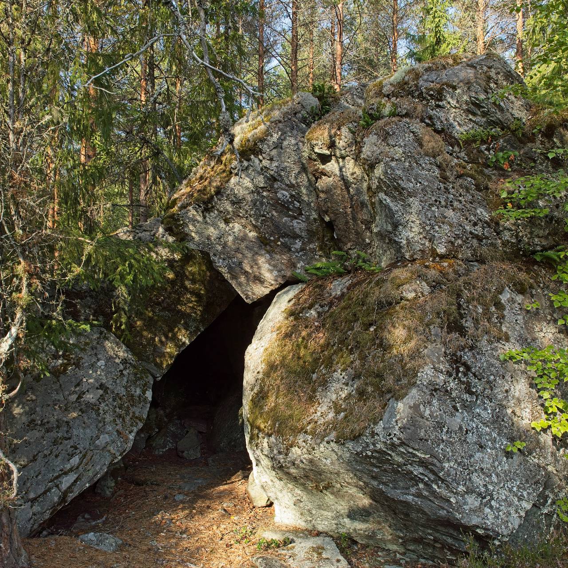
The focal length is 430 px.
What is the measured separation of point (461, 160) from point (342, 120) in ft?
6.98

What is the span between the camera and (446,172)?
646 centimetres

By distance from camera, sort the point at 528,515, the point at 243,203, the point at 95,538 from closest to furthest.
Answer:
the point at 528,515, the point at 95,538, the point at 243,203

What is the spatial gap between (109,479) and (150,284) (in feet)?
12.5

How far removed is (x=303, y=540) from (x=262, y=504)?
136 cm

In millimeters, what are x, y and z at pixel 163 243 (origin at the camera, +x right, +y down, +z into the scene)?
(-2062, -690, 7359)

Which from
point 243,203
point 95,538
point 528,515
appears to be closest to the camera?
point 528,515

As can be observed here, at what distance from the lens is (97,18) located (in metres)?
7.35

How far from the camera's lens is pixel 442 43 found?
43.0ft

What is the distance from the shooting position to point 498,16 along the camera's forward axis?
1484 centimetres

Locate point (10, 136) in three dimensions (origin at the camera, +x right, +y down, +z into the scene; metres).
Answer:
(-3.20, -1.72, 5.02)

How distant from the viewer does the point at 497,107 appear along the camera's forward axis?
6.82m

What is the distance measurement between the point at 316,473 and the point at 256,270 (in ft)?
12.1

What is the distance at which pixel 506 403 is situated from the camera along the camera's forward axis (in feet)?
16.2

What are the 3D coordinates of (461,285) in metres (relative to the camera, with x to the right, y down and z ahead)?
(2.34, 0.01, 5.65)

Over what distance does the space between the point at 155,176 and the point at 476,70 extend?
717 centimetres

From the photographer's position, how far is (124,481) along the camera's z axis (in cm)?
783

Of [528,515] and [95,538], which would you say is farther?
[95,538]

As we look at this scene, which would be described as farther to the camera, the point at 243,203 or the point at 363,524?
the point at 243,203

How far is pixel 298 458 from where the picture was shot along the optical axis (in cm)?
541

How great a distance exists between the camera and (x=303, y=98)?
805 cm

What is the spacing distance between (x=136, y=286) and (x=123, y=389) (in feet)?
5.76

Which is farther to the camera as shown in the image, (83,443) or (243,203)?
(243,203)
